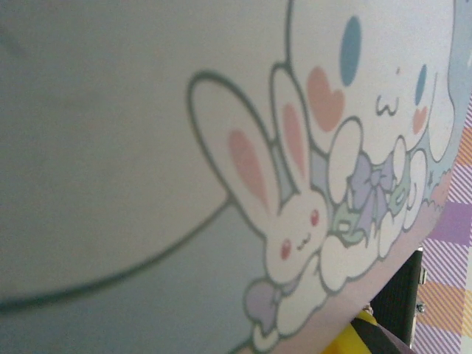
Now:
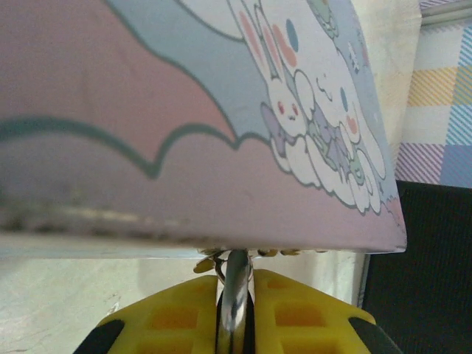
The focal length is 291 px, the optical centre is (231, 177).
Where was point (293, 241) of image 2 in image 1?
out of view
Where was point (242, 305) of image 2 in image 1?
moved
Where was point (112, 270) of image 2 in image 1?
out of view
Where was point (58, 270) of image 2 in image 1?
out of view
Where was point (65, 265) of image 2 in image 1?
out of view
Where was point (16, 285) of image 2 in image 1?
out of view
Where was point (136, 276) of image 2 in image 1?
out of view
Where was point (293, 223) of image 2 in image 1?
out of view
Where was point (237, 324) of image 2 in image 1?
out of view
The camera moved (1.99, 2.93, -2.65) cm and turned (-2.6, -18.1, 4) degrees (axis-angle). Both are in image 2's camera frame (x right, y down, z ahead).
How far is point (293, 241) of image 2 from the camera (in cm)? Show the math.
In image 1: out of view, so can't triangulate
Depth ≈ 7.0 cm
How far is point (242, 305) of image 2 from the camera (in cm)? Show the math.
In image 1: it moved, so can't triangulate
Depth ≈ 6.6 cm
